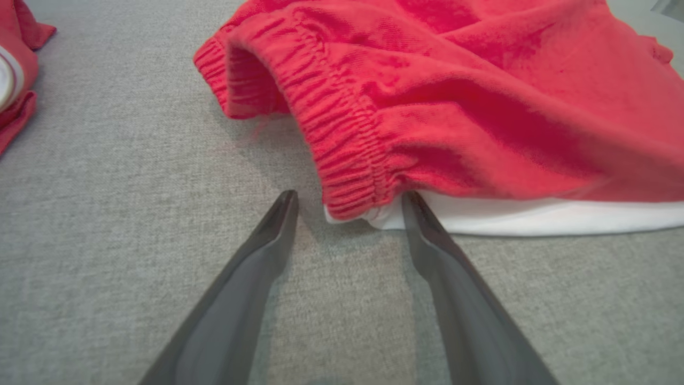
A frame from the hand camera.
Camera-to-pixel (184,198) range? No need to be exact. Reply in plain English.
Roughly 103 mm.

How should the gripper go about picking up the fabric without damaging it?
Pinch the gathered edge gently

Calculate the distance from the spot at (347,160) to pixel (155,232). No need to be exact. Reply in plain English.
Around 77 mm.

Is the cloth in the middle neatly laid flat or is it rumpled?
Rumpled, with loose folds

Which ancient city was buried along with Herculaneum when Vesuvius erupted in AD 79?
Pompeii

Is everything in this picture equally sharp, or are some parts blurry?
The picture is a bit soft overall, with the gripper fingers at the bottom looking blurry.

